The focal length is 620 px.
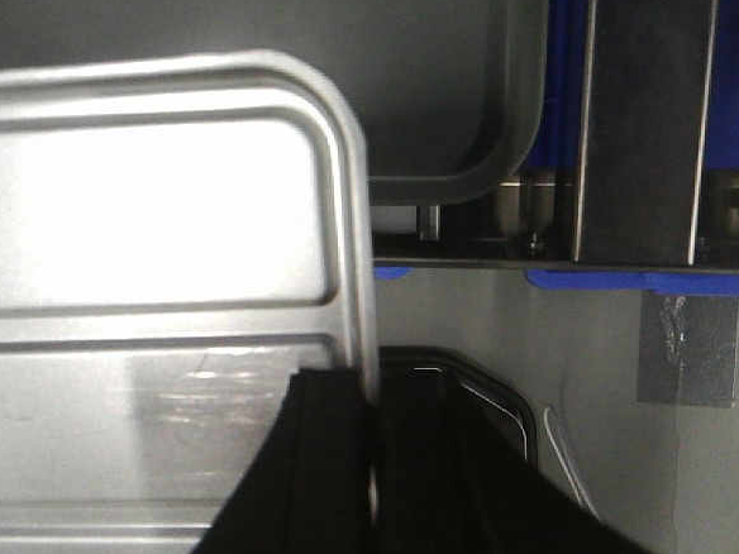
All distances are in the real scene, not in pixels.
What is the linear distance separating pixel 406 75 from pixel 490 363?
0.87 m

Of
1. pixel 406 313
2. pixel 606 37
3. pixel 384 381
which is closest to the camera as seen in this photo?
pixel 384 381

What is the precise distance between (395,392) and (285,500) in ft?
0.10

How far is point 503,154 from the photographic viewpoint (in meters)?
0.23

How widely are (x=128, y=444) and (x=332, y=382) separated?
52 mm

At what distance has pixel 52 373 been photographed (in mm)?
128

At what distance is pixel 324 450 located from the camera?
91 mm

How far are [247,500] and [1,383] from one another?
0.256 feet

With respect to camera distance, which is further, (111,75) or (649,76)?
(649,76)

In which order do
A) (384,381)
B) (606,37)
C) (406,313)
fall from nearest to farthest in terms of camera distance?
(384,381), (606,37), (406,313)

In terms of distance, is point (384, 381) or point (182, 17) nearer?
point (384, 381)

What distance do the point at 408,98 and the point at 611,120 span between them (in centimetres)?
7.7

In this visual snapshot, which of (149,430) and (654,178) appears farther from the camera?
(654,178)

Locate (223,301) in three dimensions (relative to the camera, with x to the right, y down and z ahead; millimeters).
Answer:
(-28, 5, 122)

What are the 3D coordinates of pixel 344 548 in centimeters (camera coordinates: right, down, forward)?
(-0.3, 3.0, 7.3)

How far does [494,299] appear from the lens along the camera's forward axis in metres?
1.04

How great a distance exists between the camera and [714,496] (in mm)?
1068

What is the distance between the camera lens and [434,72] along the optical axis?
0.24 metres

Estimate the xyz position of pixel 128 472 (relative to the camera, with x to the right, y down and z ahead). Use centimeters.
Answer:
(-5.1, 4.2, 13.7)

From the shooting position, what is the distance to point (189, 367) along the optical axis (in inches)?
4.93

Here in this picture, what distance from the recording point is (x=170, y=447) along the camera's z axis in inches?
5.23

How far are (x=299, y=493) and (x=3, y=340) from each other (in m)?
0.08

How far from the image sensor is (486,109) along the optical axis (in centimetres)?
23.7
